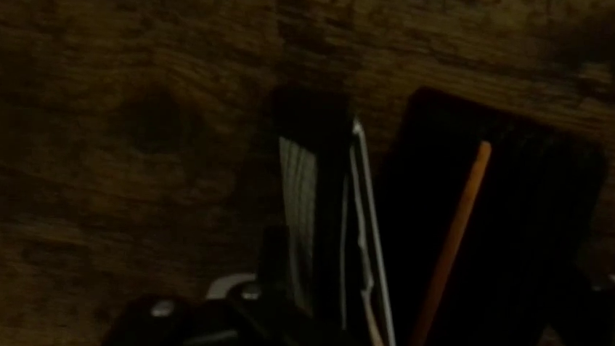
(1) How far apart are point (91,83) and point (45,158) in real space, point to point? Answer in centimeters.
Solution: 3.6 cm or so.
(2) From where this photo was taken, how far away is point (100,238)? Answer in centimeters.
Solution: The depth is 21.7 cm.
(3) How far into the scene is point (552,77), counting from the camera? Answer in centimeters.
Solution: Approximately 19.6 cm.
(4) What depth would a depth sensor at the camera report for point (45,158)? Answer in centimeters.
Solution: Estimated at 21.0 cm.
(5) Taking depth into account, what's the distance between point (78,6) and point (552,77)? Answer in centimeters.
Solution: 17.3 cm or so.
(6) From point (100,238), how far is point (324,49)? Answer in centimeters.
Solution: Roughly 11.7 cm.
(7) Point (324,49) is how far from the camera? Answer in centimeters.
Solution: Close to 19.7 cm.
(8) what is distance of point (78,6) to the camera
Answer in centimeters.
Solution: Approximately 19.7 cm.
